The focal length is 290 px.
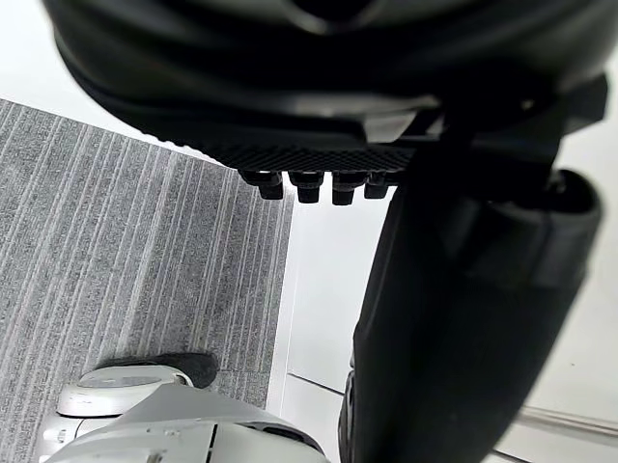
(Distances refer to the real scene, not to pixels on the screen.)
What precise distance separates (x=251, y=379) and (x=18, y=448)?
1.246 feet

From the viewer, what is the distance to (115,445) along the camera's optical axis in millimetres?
134

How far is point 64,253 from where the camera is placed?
0.524 metres

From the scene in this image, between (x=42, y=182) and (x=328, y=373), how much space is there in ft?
2.013

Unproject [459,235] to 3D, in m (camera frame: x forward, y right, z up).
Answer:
(0.046, 0.022, 0.001)

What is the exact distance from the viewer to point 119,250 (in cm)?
56.1

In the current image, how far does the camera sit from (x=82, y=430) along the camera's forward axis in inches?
11.41

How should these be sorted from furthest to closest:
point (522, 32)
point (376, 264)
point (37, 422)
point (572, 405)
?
point (37, 422), point (572, 405), point (376, 264), point (522, 32)

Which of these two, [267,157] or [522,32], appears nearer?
[522,32]

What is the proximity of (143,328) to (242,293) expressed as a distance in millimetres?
194

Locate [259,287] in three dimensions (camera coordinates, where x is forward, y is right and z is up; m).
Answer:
(0.664, -0.143, -0.098)

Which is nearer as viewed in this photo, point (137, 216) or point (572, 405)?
point (572, 405)

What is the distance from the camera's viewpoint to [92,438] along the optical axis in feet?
0.454

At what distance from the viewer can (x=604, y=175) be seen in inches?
6.49

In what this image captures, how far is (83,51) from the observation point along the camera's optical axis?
48 mm

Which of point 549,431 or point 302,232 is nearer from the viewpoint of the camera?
point 549,431

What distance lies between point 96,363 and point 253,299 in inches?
11.59

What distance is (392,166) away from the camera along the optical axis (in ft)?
0.224

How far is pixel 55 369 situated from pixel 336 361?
1.572 ft

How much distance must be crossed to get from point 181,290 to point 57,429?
31.3cm

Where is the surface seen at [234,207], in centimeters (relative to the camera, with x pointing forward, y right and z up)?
(67.7, -20.4, 8.7)

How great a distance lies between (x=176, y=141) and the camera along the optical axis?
66mm

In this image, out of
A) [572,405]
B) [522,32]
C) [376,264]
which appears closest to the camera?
[522,32]
